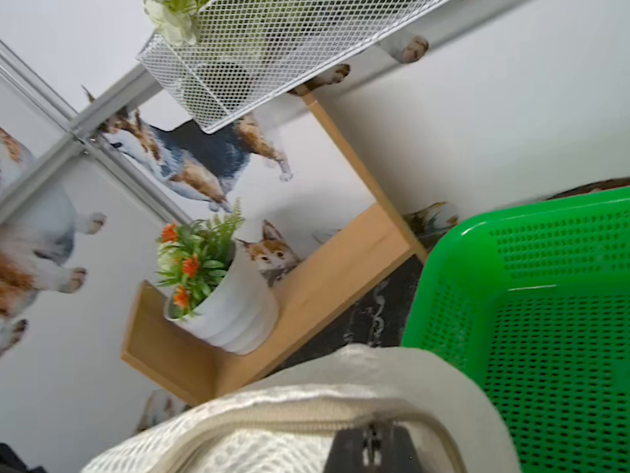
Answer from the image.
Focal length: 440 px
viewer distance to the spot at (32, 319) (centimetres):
76.6
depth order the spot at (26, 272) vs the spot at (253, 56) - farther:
spot at (26, 272)
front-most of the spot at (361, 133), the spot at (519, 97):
spot at (519, 97)
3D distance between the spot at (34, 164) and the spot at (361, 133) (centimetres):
54.9
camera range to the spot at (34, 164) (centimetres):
78.4
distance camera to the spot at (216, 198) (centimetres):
87.2
